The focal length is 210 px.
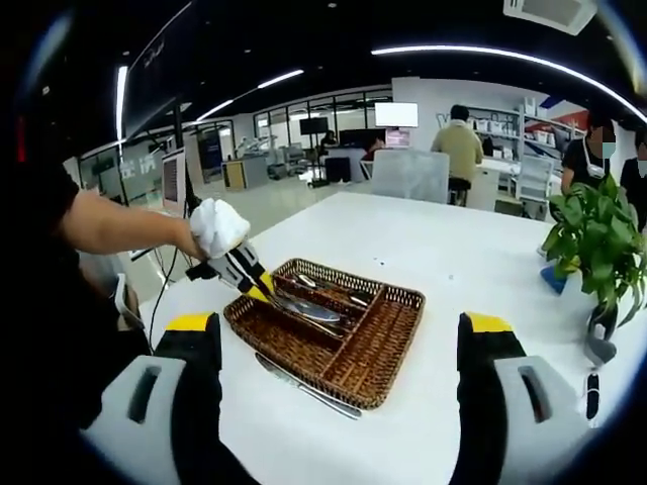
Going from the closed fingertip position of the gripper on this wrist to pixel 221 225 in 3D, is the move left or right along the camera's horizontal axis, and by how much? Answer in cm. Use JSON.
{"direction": "left", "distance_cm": 15.8}

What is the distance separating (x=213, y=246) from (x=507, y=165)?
3542mm

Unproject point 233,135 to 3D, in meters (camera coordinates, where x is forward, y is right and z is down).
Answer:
(5.577, -3.063, -2.710)

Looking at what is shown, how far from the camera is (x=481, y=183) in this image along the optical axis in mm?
2187

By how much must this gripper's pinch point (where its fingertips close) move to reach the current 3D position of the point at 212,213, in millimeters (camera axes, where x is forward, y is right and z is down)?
(117, -168, -70)

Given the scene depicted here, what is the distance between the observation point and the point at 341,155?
15.180 ft

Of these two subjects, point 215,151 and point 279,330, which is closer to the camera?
point 279,330

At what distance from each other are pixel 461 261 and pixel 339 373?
47.3 cm

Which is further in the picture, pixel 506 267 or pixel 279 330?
pixel 506 267

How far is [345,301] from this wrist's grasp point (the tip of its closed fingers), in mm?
315

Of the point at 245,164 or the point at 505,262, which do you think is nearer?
the point at 505,262

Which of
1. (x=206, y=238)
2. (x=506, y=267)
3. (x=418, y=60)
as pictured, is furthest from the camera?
(x=418, y=60)

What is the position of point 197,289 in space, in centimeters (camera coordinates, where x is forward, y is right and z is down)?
(51.8, -40.2, 19.0)

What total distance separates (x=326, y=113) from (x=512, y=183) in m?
5.211

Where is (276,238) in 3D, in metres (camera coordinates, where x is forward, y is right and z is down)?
(0.788, -0.217, 0.052)

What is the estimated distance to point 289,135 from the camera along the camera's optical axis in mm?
5793

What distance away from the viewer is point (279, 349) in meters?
0.351

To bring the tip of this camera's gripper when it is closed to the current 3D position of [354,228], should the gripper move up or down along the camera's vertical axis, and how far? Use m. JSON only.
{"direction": "up", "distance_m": 0.042}

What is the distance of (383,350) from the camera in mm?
334

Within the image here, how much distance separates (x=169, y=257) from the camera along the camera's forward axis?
2310mm

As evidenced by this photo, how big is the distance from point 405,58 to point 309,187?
12.095ft

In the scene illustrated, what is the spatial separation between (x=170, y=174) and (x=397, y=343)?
0.924 metres

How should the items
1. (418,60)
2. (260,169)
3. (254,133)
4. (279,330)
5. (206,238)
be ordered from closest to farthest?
(206,238) < (279,330) < (418,60) < (260,169) < (254,133)

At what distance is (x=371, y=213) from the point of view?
0.942 meters

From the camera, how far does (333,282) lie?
0.519 meters

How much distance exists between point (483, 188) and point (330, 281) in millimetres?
2599

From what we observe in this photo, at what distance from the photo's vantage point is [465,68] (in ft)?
9.903
